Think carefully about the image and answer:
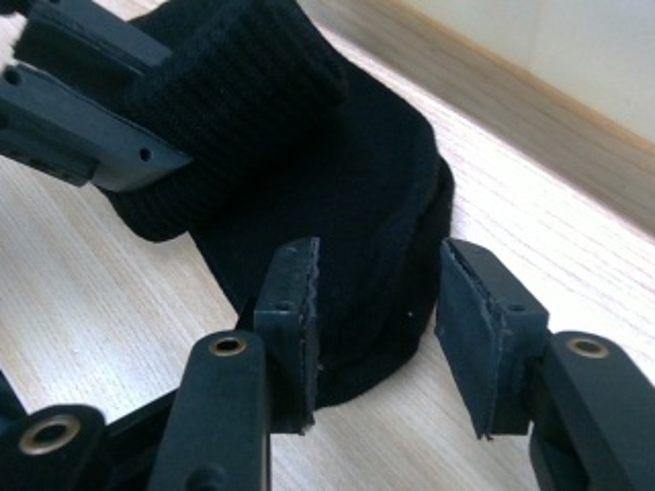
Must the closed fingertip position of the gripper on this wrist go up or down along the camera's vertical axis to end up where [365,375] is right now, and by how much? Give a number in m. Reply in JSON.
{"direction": "down", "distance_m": 0.027}

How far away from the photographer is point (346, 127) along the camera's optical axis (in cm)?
15.0

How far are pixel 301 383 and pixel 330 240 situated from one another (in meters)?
0.065

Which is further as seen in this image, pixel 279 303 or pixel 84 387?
pixel 84 387

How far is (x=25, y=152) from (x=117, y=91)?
0.037m

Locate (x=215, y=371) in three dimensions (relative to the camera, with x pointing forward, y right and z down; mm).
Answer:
(63, -16, 18)

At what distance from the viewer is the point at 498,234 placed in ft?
0.439

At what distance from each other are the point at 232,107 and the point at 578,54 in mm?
96

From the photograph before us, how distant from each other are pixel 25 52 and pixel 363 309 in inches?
4.11

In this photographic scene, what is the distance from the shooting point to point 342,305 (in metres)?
0.120

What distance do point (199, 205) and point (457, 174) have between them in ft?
0.276

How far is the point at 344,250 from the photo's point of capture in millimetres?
130

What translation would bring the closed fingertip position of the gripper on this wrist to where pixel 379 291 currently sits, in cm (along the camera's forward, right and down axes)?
(0.2, 0.1, 0.5)

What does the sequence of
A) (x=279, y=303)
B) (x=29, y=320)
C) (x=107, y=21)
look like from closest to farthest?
(x=279, y=303) → (x=107, y=21) → (x=29, y=320)

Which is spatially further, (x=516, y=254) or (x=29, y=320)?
(x=29, y=320)

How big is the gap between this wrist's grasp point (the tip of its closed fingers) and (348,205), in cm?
3.1

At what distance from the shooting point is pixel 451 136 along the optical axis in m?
0.147

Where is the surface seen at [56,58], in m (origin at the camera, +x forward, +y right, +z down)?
(0.111, -0.067, -0.046)

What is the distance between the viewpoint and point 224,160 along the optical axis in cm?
13.7

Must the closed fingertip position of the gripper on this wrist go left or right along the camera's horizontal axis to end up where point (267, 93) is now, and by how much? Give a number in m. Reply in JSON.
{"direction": "left", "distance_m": 0.029}

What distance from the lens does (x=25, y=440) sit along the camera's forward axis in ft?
0.175

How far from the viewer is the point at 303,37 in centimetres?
12.4

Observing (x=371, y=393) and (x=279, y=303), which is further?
(x=371, y=393)

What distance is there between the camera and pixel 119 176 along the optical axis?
0.117m

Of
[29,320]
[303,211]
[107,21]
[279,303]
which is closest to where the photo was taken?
[279,303]

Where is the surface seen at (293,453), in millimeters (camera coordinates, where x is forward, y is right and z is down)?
(129, -10, 60)

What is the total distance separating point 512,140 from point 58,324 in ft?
0.556
